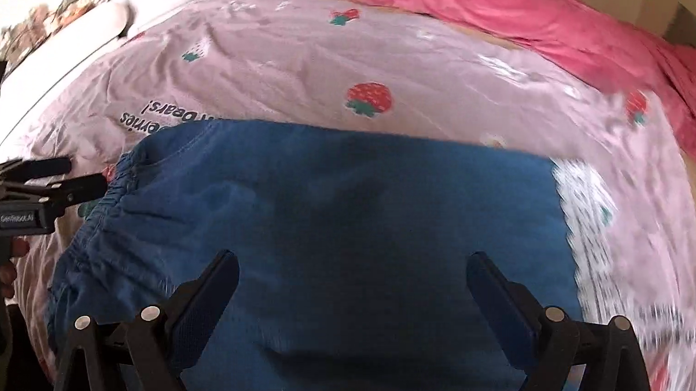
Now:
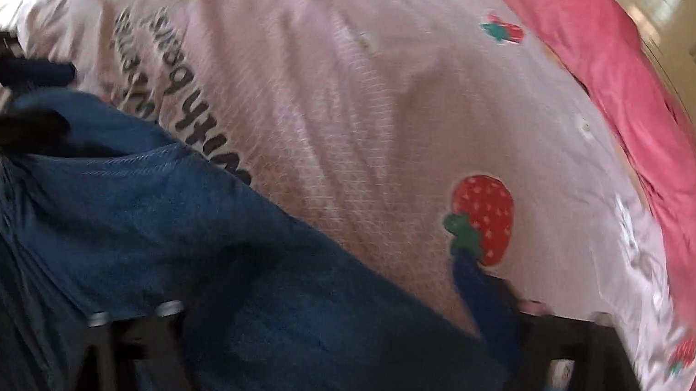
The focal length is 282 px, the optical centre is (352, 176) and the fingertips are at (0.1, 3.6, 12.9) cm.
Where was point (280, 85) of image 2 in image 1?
[240, 96]
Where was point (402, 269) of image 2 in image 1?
[335, 126]
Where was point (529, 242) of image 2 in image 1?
[409, 96]
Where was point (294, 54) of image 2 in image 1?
[238, 84]
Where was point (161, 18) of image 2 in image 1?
[154, 104]
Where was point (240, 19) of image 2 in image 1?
[201, 83]
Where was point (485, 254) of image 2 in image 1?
[378, 108]
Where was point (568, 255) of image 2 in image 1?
[448, 93]
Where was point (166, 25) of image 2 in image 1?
[160, 105]
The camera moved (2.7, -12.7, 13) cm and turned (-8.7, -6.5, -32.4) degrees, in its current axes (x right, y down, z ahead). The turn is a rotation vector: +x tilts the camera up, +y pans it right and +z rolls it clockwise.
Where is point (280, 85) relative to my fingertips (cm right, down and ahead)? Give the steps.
Match in image 1: (240, 96)
Lens distortion: too large to triangulate
Estimated depth ~ 15.9 cm
Right of the camera ~ -4.3 cm
Down from the camera ~ -5.5 cm
Offset = (right, down, depth) - fingertips = (-4.3, -5.5, 15.9) - (0.1, 3.6, 12.9) = (-4.4, -9.1, 3.0) cm
Between the fingers? no
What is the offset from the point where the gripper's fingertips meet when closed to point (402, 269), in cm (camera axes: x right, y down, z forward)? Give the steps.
Match in image 1: (335, 126)
Lens distortion: small
With the camera's turn undone = (335, 126) rotated by (8.7, 6.5, 32.4) degrees = (408, 90)
Parallax in y = 90 - 269 = -179 px
Pixels from centre = 90 - 176 = -86 px
Depth = (focal length * move down - pixels from centre * move ahead) / parallax = (282 * (-12.7) - (-86) * 13) / (-179) = (-3581.4 - (-1118)) / (-179) = -2463.4 / (-179) = 13.8 cm
Right of the camera ~ 2.6 cm
Down from the camera ~ 4.8 cm
Offset = (right, down, depth) - fingertips = (2.6, 4.8, 13.8) - (0.1, 3.6, 12.9) = (2.5, 1.2, 0.9) cm
Between the fingers? maybe
